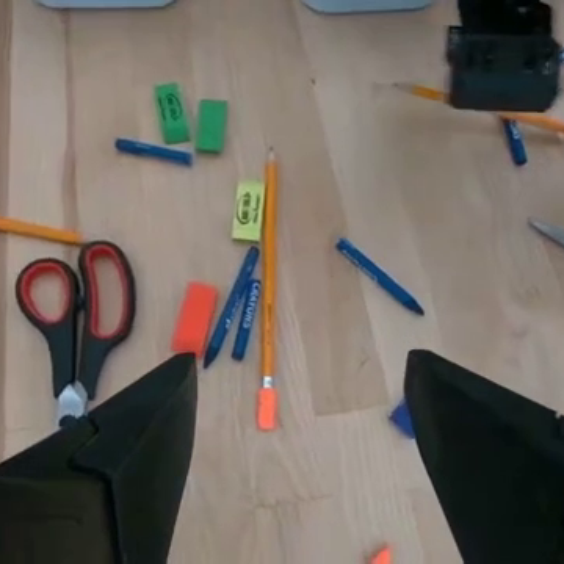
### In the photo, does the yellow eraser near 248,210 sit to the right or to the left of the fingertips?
Left

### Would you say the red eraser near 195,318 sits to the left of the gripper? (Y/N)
Y

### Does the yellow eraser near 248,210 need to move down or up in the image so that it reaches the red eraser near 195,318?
Down

